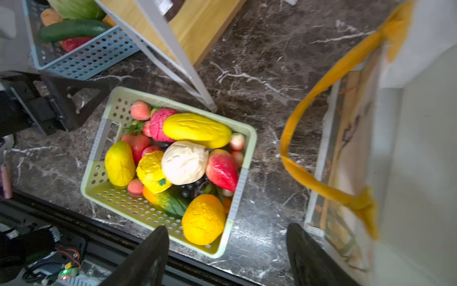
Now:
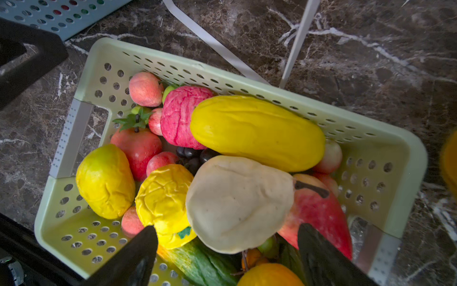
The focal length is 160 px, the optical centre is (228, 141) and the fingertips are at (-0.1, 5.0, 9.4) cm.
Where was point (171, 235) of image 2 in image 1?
[155, 182]
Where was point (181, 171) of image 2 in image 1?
[161, 153]
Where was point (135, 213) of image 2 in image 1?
[135, 181]
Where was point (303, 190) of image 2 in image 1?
[214, 154]
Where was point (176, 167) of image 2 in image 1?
[157, 151]
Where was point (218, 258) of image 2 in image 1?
[182, 199]
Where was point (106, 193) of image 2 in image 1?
[121, 166]
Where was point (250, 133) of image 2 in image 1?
[189, 130]
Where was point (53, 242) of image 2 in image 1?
[91, 195]
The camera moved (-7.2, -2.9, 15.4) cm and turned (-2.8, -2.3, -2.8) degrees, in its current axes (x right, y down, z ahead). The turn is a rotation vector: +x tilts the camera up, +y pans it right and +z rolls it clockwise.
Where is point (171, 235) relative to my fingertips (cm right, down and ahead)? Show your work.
In image 1: (155, 182)
Lens distortion: small
With the camera's turn undone = (155, 182) rotated by (2.8, 2.3, 2.8) degrees = (162, 170)
Shift in y = 170 - 235 = -65 px
Pixels from centre = 170 - 141 = 29 px
Depth = (focal length · move down - pixels from centre · move ahead) / shift = (160 · (-2.9) - 29 · 15.4) / (-65) = (-464 - 446.6) / (-65) = -910.6 / (-65) = 14.0 cm
Right of the camera ≈ -5.0 cm
Down from the camera ≈ 7.7 cm
From the fingertips = (right, down, depth) - fingertips = (-5.0, 7.7, 14.0) - (-0.1, 5.0, 9.4) = (-4.9, 2.7, 4.6) cm
Between the fingers? no
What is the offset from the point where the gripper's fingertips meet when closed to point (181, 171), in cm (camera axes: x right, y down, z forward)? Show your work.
In image 1: (161, 153)
Lens distortion: small
With the camera's turn undone = (161, 153) rotated by (2.8, 2.3, 2.8) degrees = (168, 142)
Shift in y = 142 - 171 = -29 px
Pixels from centre = 142 - 141 = 1 px
Depth = (focal length · move down - pixels from centre · move ahead) / shift = (160 · (-2.9) - 1 · 15.4) / (-29) = (-464 - 15.4) / (-29) = -479.4 / (-29) = 16.5 cm
Right of the camera ≈ -4.8 cm
Down from the camera ≈ 2.9 cm
From the fingertips = (right, down, depth) - fingertips = (-4.8, 2.9, 16.5) - (-0.1, 5.0, 9.4) = (-4.7, -2.1, 7.1) cm
Between the fingers? no
